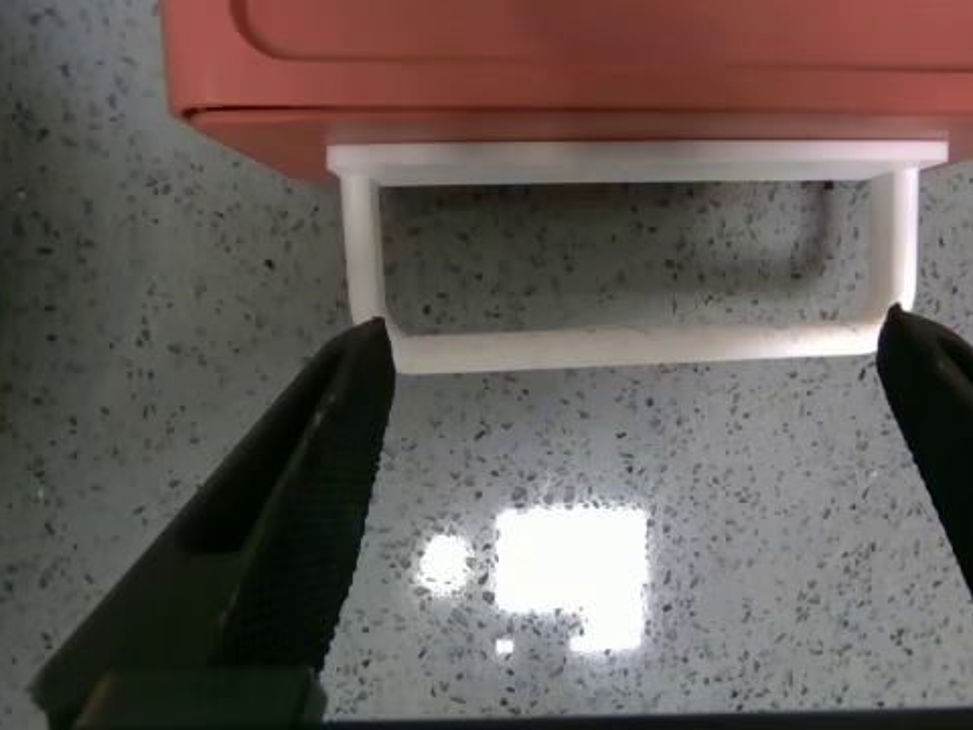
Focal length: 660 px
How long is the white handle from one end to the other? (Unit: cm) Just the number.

14.7

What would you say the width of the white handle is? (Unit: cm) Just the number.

5.4

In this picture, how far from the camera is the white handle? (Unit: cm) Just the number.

14.9

